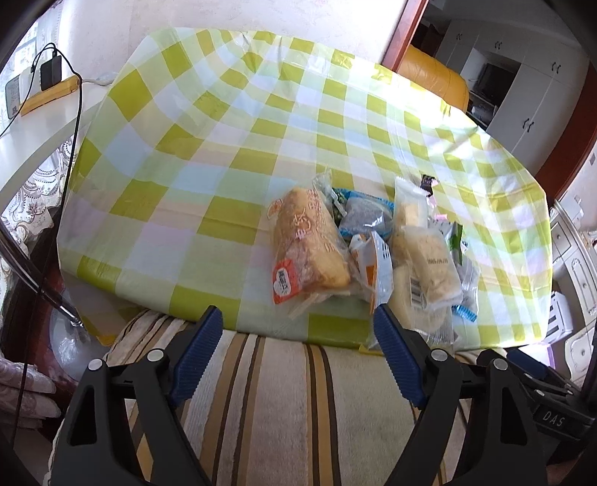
**Question:** Straight-line distance, the orange chair seen at column 434, row 77 to the green-checked table seen at column 223, row 156?
(A) 35 centimetres
(B) 148 centimetres
(C) 305 centimetres
(D) 72 centimetres
**Answer:** (B)

**Question:** camera to the point at column 348, row 131 distance pls
(A) 20 centimetres
(B) 44 centimetres
(C) 9 centimetres
(D) 4 centimetres
**Answer:** (B)

**Question:** Please estimate how far the orange-printed bag seen at column 310, row 243 lies from the striped cushion seen at column 298, row 412.
(A) 15 centimetres
(B) 11 centimetres
**Answer:** (B)

**Question:** Is the orange-printed bag seen at column 310, row 243 at less than 30 centimetres from the camera?
(A) No
(B) Yes
**Answer:** (B)

**Question:** From the camera, how far is the green-checked table seen at column 223, row 156?
(A) 57 centimetres
(B) 15 centimetres
(C) 29 centimetres
**Answer:** (C)

**Question:** How much more distant from the viewpoint is the orange chair seen at column 434, row 77 than the striped cushion seen at column 298, row 412?
(A) 182 centimetres
(B) 377 centimetres
(C) 88 centimetres
**Answer:** (C)

**Question:** what's the real distance the point at column 326, row 395 to the point at column 258, row 135
(A) 17 centimetres
(B) 36 centimetres
**Answer:** (B)

**Question:** Depth to the point at column 432, row 252, please.
(A) 18 centimetres
(B) 10 centimetres
**Answer:** (A)

